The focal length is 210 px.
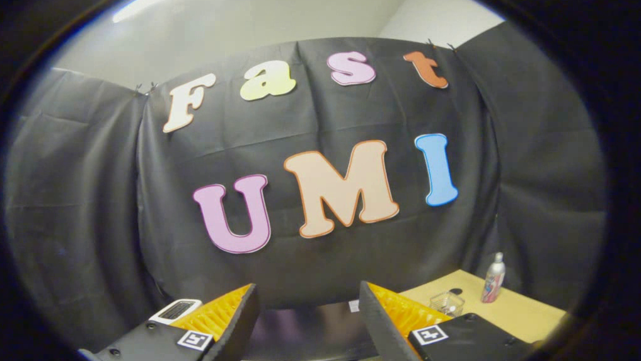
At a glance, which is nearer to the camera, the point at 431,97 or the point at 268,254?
the point at 268,254

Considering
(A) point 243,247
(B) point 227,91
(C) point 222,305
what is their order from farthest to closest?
(B) point 227,91, (A) point 243,247, (C) point 222,305

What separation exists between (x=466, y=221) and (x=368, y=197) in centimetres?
47.3

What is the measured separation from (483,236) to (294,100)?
1074 millimetres

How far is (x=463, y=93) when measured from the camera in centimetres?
79.0

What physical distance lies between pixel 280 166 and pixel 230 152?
20.4 cm

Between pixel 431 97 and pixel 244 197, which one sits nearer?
pixel 244 197

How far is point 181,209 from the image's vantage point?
661 mm

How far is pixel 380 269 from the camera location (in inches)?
26.41

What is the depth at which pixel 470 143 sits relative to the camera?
0.75 meters

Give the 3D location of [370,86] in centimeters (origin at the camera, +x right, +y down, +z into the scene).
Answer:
(21.1, -45.3, 76.4)

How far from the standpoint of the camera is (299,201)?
685 millimetres

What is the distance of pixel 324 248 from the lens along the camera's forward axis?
0.67 metres

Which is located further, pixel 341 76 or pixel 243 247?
pixel 341 76

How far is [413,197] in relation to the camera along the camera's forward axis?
707mm

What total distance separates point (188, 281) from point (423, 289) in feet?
3.13

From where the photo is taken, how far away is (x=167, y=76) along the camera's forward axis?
30.47 inches

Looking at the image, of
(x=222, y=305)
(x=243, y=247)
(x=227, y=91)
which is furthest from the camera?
(x=227, y=91)

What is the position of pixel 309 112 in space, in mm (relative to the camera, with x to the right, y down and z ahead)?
(-39, -291, 733)

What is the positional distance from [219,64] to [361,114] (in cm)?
74.8

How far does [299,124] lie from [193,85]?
61.4 cm

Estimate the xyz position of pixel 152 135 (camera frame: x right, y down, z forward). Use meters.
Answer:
(-0.762, -0.275, 0.702)

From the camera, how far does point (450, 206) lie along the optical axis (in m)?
0.71
